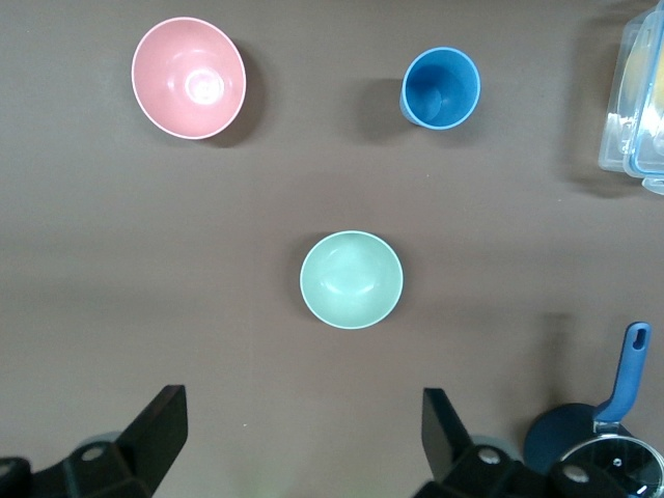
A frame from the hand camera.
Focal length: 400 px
Q: check: width of the green bowl at pixel <351, 275> < 30 cm? True or false?
A: True.
Q: If I drew a straight line from the green bowl at pixel <351, 275> to the pink bowl at pixel <188, 67>, how long would it be in centimetres? Roughly is fine.
A: 35 cm.
